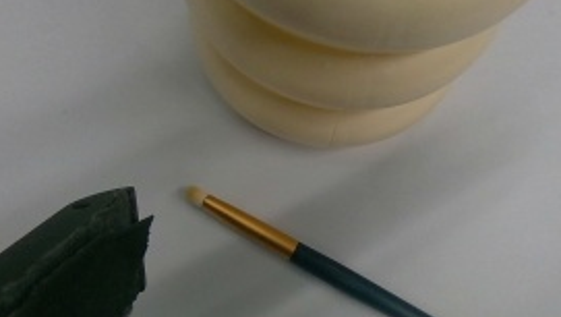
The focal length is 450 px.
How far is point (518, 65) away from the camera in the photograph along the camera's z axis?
0.19 metres

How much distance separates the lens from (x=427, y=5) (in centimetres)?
9.2

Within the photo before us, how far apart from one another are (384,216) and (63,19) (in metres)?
0.15

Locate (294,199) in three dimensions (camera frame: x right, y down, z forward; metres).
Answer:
(0.006, 0.016, 0.169)

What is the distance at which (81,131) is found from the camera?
17.3 centimetres

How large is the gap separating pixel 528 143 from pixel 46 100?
0.630 ft

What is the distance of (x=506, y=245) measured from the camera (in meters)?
0.17

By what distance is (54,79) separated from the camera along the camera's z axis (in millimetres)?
178

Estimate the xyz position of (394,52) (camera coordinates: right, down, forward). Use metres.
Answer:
(0.027, -0.025, 0.106)

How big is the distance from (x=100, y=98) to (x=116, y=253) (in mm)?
112

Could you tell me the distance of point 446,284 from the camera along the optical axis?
162mm

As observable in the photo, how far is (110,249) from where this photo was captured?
0.08 meters

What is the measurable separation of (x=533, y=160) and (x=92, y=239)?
0.564ft

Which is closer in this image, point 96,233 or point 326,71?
point 96,233

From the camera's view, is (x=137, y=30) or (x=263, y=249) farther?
(x=137, y=30)

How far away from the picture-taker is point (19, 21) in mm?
184

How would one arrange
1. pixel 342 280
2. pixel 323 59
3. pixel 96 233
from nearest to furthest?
pixel 96 233 → pixel 323 59 → pixel 342 280

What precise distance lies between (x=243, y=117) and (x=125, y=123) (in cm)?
4.4

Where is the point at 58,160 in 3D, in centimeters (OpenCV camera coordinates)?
(-7.9, 0.1, 16.9)

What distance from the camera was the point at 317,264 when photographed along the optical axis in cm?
15.8

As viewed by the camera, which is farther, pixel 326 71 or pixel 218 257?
pixel 218 257

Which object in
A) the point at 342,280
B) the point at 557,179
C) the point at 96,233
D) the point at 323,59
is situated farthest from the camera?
the point at 557,179

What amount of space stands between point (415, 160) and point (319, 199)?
0.04 meters
